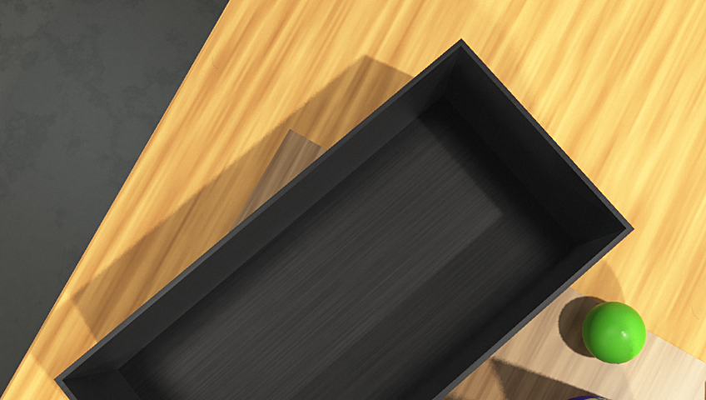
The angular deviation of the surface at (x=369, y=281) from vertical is 90°.
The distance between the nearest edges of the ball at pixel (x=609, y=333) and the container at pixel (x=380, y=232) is 22 mm.
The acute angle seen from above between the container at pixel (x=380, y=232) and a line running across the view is 40°.
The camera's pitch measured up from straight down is 8°.
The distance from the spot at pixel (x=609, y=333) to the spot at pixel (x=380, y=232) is 111 mm.
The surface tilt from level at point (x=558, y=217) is 89°.
